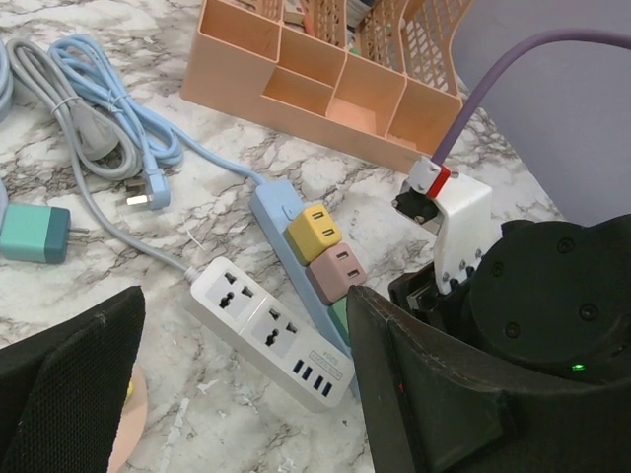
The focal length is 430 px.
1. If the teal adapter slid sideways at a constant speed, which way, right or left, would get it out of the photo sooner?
Left
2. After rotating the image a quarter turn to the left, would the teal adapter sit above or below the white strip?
Below
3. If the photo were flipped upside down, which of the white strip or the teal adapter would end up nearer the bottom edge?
The teal adapter
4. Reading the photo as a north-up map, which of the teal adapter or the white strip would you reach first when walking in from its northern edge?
The teal adapter
